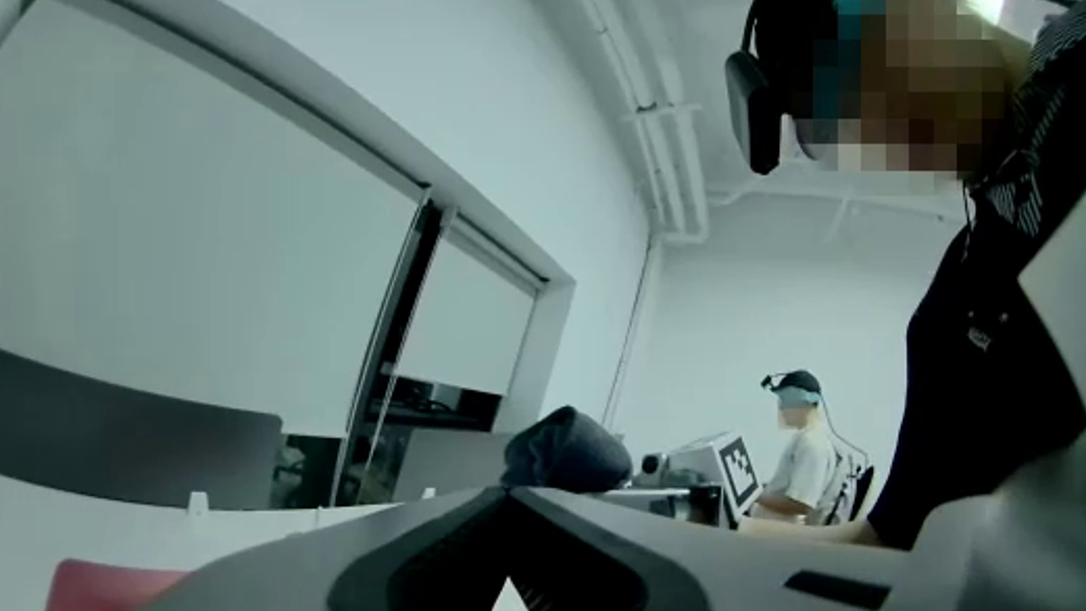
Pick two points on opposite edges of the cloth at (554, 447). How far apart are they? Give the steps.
Actual size ≈ 9.9 cm
Edge pixels: (506, 443), (631, 455)
Apparent size = √((631 − 506)² + (455 − 443)²) = 126 px
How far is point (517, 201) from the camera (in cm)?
108.2
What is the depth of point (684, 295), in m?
2.30
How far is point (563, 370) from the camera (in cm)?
153.3
